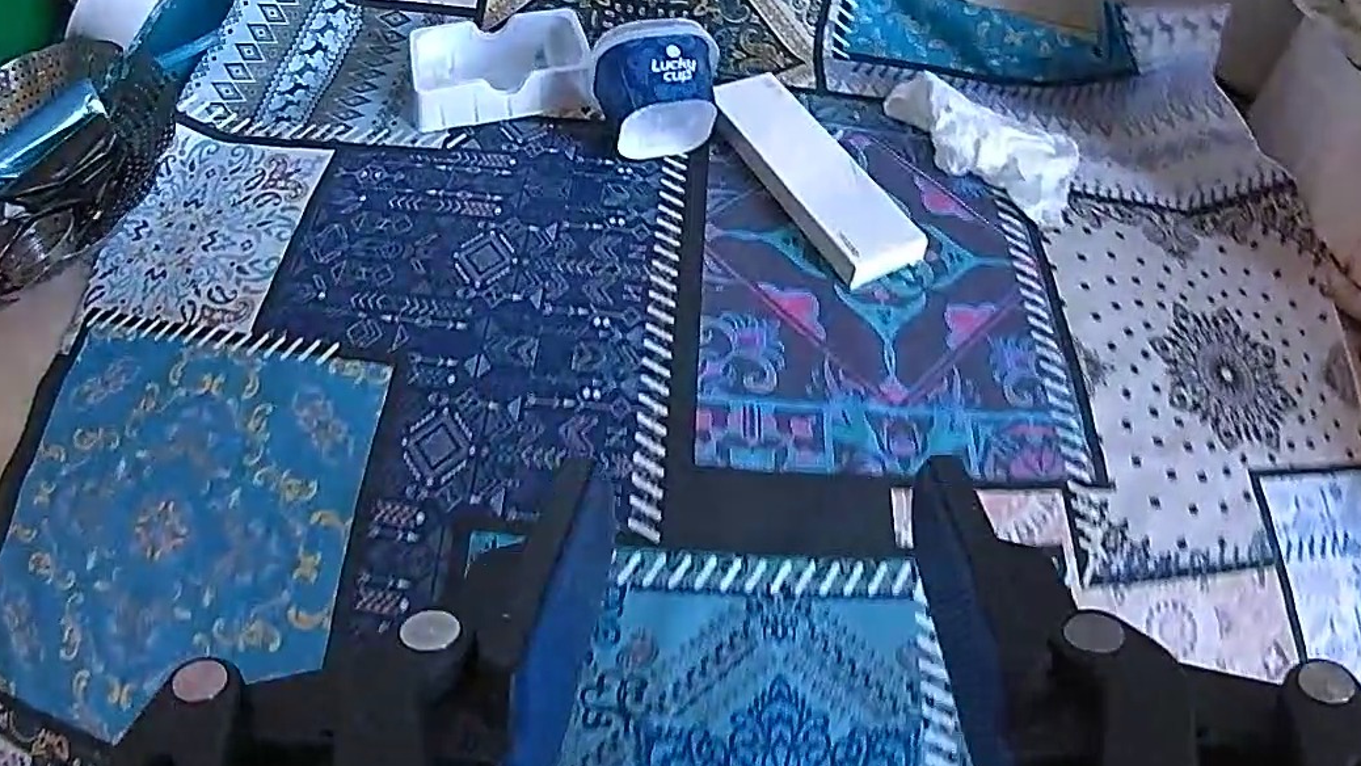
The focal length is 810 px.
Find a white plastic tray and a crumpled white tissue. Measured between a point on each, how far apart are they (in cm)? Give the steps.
White plastic tray: pixel (489, 75), depth ≈ 45.6 cm
Crumpled white tissue: pixel (986, 139), depth ≈ 45.8 cm
Gap in the image plane ≈ 29.8 cm
Depth gap = 45.8 - 45.6 = 0.2 cm
Total distance = √(gap in the image plane² + depth gap²) = √(29.8² + 0.2²) = 29.8 cm
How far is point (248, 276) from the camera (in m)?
0.35
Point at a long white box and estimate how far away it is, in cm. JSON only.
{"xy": [824, 179], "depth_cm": 43.9}
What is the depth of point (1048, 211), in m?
0.47
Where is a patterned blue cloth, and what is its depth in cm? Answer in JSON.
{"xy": [500, 285], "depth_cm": 37.8}
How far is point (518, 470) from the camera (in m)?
0.32
